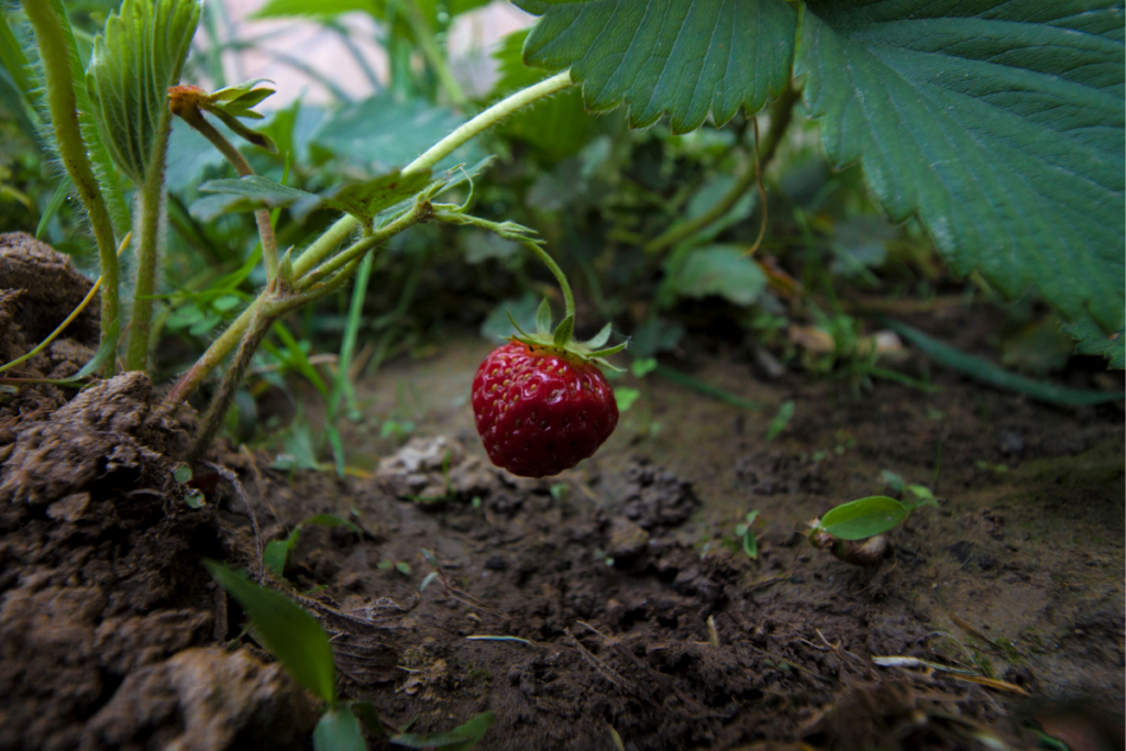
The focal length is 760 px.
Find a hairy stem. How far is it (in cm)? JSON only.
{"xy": [350, 227], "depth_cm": 12.7}
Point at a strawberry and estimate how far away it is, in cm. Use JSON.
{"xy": [545, 401], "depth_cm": 12.3}
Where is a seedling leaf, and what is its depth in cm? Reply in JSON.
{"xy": [285, 631], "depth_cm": 9.2}
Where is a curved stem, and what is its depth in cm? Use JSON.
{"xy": [243, 172], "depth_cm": 13.2}
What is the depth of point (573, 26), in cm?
12.3
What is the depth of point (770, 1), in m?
0.127
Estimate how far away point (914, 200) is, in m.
0.113
